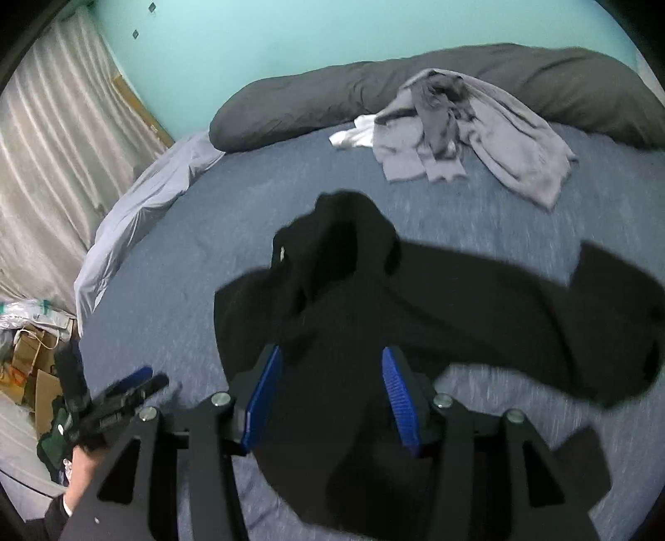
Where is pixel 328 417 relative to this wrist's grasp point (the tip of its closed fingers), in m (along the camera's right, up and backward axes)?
(-0.004, -0.082, -0.079)

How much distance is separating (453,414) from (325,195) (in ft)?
1.085

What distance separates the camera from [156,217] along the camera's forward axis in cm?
84.7

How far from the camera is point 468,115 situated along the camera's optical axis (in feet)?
1.405

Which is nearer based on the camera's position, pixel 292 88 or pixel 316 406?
pixel 316 406

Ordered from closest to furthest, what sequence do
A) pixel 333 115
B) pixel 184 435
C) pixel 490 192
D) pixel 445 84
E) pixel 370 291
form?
pixel 184 435 < pixel 370 291 < pixel 490 192 < pixel 445 84 < pixel 333 115

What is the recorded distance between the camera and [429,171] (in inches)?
16.66

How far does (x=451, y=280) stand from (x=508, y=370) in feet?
0.380

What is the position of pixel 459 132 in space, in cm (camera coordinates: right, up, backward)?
(28.2, 33.4, -43.8)

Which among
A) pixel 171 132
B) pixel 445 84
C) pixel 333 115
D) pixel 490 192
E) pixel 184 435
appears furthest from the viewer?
pixel 171 132

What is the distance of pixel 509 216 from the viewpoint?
30.6 centimetres

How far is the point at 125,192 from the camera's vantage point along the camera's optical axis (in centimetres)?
125.9

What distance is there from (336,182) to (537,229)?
392 mm

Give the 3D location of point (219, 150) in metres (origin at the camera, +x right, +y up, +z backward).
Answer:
(-0.522, 0.627, -0.993)

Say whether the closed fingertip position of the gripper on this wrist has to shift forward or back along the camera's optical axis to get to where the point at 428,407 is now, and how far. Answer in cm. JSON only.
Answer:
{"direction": "back", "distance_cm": 5.6}

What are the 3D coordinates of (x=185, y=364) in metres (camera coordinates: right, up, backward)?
(-0.236, -0.128, -0.354)

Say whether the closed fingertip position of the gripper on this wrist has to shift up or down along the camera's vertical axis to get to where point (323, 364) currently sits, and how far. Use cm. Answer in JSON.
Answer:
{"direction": "down", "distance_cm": 3.9}

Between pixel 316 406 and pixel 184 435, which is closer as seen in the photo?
pixel 184 435

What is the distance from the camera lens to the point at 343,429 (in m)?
0.197

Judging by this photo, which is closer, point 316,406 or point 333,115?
point 316,406

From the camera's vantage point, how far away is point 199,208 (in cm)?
73.4

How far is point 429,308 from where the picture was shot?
0.782 ft

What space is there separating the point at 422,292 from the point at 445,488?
22.8 cm

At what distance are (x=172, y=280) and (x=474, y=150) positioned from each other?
0.727 metres

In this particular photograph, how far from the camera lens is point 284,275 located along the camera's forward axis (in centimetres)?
28.6

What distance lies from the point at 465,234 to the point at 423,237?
61mm

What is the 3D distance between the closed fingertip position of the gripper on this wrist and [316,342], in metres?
0.124
